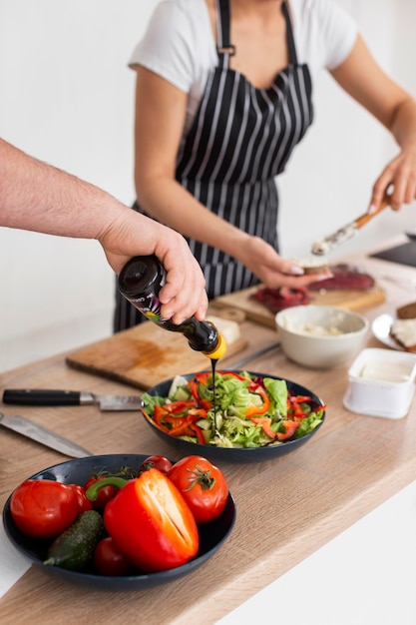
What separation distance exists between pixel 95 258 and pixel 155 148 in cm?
169

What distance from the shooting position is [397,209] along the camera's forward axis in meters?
2.24

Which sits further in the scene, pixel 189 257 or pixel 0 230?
pixel 0 230

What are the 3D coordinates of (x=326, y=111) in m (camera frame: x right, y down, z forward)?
(0.71, -1.20, 4.69)

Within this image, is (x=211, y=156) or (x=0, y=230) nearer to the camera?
(x=211, y=156)

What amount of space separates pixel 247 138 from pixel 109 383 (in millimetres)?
926

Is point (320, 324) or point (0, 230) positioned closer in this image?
point (320, 324)

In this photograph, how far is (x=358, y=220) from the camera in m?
2.10

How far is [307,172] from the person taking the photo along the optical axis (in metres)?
4.69

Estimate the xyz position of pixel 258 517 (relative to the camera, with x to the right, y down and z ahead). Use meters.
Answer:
(0.08, 0.32, 1.21)

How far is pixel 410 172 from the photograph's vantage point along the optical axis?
2199mm

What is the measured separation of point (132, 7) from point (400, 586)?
9.06 feet

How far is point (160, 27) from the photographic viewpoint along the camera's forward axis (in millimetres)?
2025

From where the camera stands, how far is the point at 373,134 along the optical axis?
523 centimetres

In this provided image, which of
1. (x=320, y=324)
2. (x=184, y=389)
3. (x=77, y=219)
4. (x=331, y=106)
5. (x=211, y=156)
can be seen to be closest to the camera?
(x=77, y=219)

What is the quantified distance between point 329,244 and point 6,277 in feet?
5.56

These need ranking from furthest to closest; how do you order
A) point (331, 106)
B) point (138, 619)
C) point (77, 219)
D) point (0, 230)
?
point (331, 106) > point (0, 230) > point (77, 219) > point (138, 619)

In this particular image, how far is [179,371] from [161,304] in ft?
1.67

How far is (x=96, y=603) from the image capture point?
1.01m

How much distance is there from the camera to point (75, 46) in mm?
3244

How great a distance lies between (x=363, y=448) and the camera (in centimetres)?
144

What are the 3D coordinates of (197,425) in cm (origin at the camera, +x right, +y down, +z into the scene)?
(-2, 20, 135)

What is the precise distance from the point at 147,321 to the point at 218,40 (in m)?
0.79
